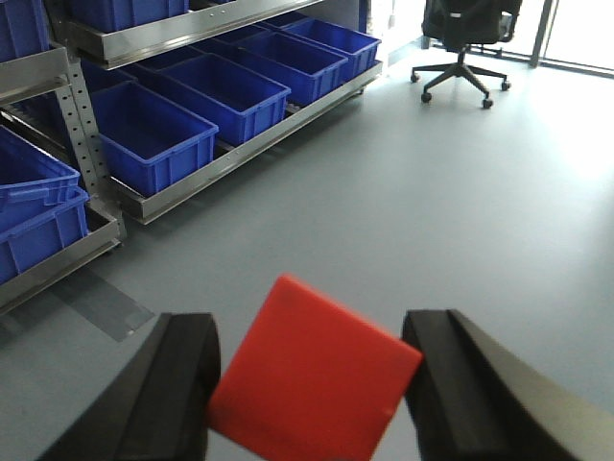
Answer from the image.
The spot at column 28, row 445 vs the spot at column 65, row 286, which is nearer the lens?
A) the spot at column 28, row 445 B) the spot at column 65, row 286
A

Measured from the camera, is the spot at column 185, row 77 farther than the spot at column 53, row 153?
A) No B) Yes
B

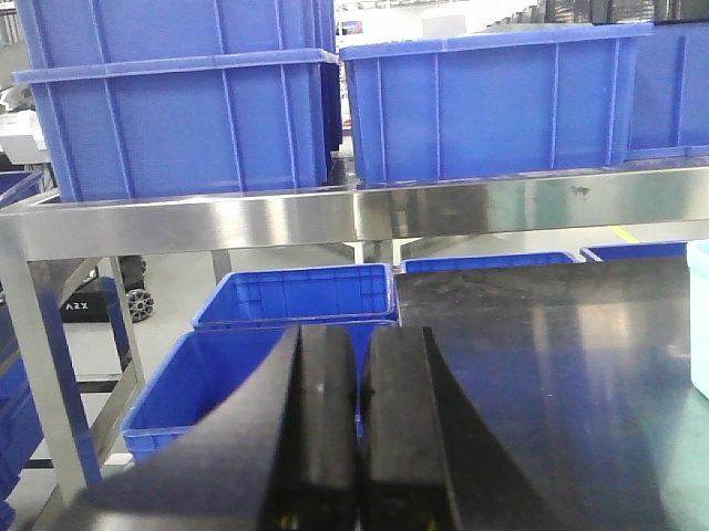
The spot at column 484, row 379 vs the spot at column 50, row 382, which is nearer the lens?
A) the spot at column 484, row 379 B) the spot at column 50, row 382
A

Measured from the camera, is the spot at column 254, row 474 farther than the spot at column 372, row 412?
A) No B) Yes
A

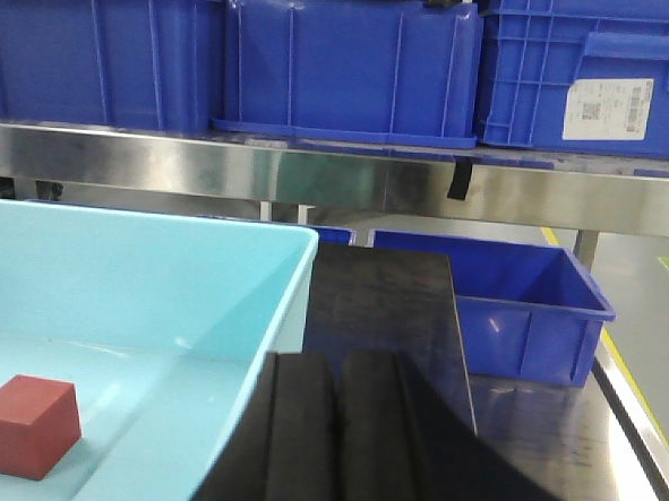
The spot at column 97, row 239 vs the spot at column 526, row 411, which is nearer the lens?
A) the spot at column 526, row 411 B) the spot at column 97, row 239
B

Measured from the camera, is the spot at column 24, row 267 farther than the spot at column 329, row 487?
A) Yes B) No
A

